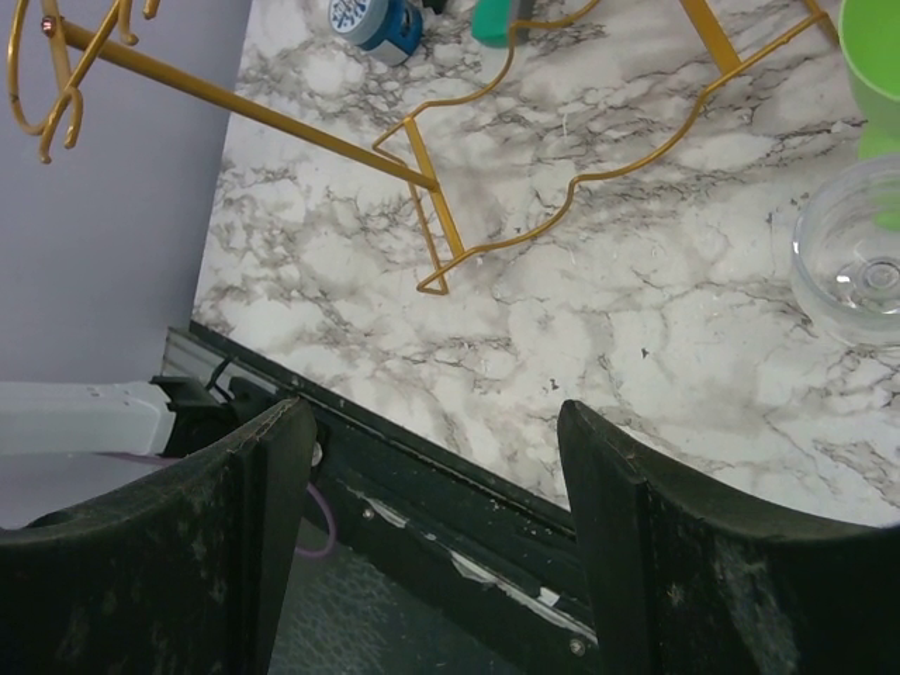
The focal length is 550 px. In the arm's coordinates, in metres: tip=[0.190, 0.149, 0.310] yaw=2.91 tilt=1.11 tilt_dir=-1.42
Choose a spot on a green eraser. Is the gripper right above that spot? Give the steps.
Green eraser: pixel (485, 31)
Going straight down, the gripper lands at: (703, 402)
Gap right in the image ≈ -0.154 m
Gap up in the image ≈ 0.330 m
Image right, in the arm's axes = (cos(yaw), sin(yaw)) = (cos(2.91), sin(2.91)) = (-0.973, 0.230)
Image up, in the arm's axes = (-sin(yaw), cos(yaw)) = (-0.230, -0.973)
Move = gap right · image right + gap up · image up = -0.154 · (-0.973, 0.230) + 0.330 · (-0.230, -0.973) = (0.074, -0.357) m
Goal = tip + move = (0.190, 0.149) + (0.074, -0.357) = (0.264, -0.208) m
Distance to move = √(0.074² + (-0.357)²) = 0.365 m
Lined up (within 0.02 m)? 0.365 ≥ 0.02, so no
